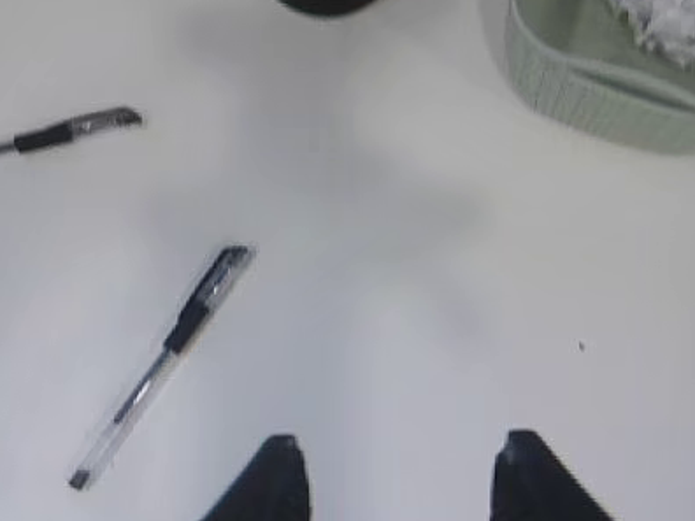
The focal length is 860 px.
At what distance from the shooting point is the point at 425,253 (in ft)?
1.566

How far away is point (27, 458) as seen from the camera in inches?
17.95

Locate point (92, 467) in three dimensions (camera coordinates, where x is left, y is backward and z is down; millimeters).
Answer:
(131, -452, 106)

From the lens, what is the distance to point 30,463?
1.494 feet

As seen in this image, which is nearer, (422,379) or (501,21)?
(422,379)

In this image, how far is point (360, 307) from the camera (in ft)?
1.542

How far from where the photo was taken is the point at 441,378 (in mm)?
457

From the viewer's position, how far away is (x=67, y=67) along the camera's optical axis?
1.695 feet

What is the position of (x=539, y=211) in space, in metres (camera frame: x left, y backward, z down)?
(-0.108, -0.480, -0.028)

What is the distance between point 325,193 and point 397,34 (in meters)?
0.109

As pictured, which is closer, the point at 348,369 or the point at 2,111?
the point at 348,369

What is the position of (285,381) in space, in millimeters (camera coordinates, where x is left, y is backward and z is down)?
(33, -460, 65)

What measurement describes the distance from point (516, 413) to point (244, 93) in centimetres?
23.9

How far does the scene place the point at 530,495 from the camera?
95mm

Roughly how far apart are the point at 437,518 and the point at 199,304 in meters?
0.169

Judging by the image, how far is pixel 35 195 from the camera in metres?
0.496

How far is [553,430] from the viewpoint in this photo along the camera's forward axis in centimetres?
44.7

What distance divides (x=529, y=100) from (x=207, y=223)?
0.636 ft

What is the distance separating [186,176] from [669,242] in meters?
0.274

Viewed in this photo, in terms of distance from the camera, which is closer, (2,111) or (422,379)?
(422,379)

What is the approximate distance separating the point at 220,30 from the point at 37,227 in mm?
154
